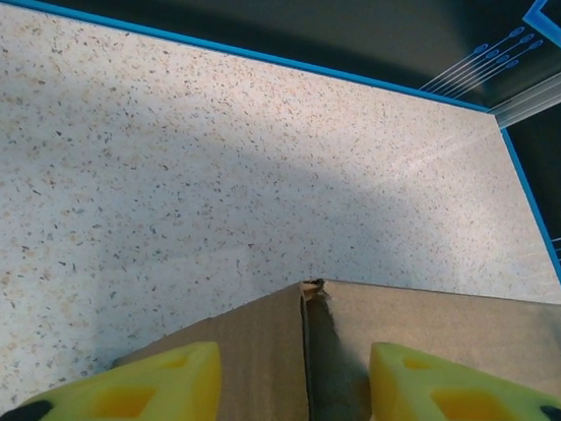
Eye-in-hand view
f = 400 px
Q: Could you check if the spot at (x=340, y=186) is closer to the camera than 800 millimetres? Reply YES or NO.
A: YES
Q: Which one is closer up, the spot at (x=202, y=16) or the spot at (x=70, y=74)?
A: the spot at (x=70, y=74)
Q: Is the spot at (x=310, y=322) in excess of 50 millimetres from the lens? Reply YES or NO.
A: YES
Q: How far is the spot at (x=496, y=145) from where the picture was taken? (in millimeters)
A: 672 millimetres
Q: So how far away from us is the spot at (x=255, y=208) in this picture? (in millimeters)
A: 304 millimetres
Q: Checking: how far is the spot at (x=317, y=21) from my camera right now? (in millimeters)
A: 366 millimetres
